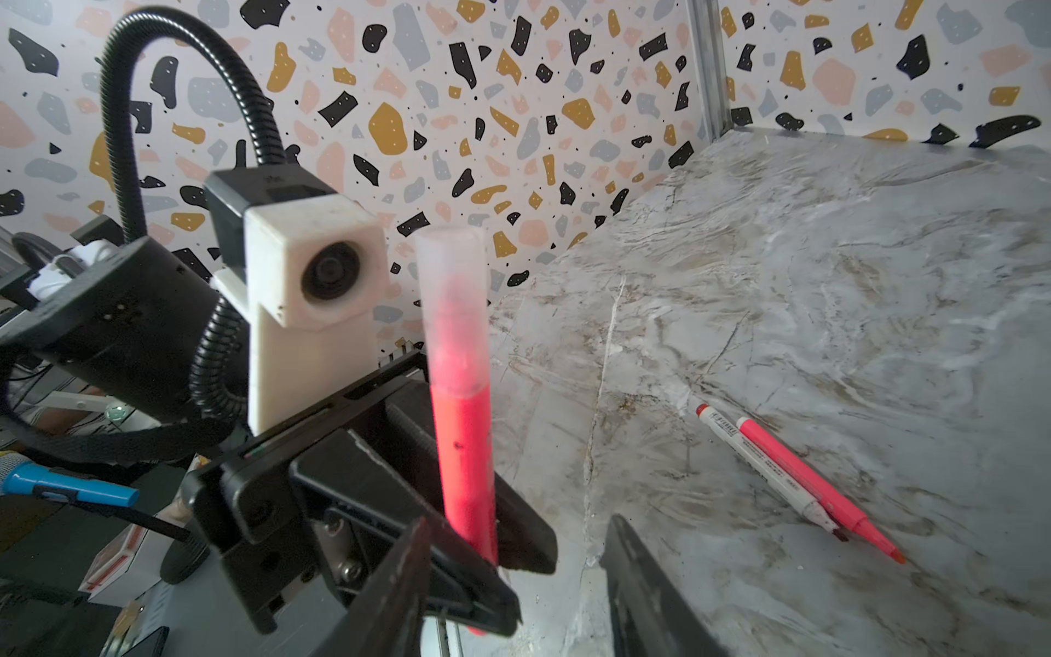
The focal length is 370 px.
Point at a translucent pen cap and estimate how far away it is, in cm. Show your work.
Pixel: (450, 247)
Endpoints: (449, 225), (461, 396)
Apparent size = √((461 - 449)² + (396 - 225)²) = 171 px
True size ≈ 3.7 cm
Distance from the camera = focal length × true size / apparent size = 370 × 3.7 / 171 = 8.0 cm
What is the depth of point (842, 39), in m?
0.488
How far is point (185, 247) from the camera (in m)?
0.549
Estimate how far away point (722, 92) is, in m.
0.680
